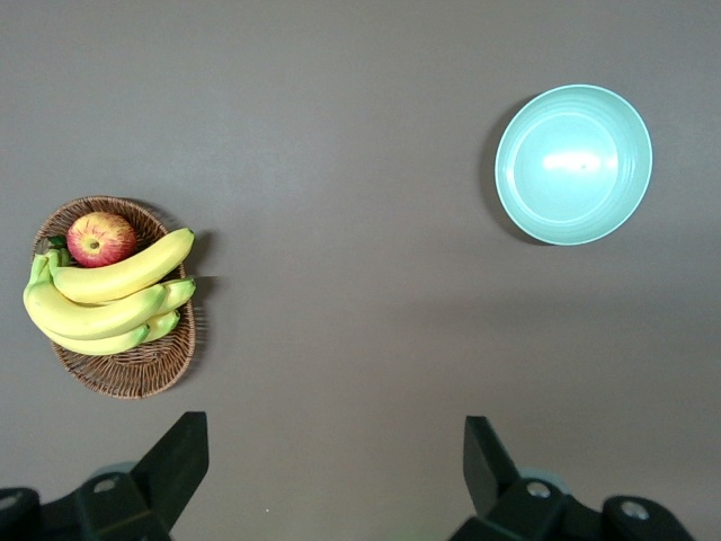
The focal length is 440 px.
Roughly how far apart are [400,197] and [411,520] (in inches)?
19.18

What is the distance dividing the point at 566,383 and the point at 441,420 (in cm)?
18.7

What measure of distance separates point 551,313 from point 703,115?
318 millimetres

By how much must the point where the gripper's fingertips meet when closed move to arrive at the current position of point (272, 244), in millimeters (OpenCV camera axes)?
(-114, -105, 429)

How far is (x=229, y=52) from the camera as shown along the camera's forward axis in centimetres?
55.0

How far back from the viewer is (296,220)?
1.925 ft

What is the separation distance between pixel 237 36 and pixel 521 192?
415mm

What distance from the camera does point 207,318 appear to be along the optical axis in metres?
0.612

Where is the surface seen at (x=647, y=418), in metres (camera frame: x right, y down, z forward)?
(0.413, 0.209, 0.631)

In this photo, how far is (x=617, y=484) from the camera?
64.9 centimetres

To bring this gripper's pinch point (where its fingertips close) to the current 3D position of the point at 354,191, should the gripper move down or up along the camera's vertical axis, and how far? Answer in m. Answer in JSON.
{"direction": "up", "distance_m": 0.174}

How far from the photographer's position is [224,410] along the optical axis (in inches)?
25.08

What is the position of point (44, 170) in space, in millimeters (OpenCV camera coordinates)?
(-427, -140, 578)

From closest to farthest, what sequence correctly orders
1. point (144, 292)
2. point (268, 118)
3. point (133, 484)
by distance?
1. point (133, 484)
2. point (144, 292)
3. point (268, 118)

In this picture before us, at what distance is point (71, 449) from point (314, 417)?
37.2 centimetres

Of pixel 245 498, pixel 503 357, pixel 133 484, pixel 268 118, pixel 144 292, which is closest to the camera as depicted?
pixel 133 484

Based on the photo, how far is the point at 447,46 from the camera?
547 millimetres

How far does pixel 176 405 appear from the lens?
636 millimetres

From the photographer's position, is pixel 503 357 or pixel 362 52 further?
pixel 503 357

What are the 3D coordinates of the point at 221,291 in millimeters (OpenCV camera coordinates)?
(-198, 22, 605)

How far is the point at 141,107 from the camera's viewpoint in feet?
1.846

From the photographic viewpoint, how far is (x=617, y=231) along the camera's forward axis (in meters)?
0.585

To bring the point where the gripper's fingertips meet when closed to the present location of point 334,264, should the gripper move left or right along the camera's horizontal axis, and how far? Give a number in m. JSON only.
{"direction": "left", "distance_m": 0.031}

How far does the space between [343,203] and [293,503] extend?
1.504 feet

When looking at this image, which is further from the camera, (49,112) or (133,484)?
(49,112)

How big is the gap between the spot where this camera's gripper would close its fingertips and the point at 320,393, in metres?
0.482

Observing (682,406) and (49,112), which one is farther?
(682,406)
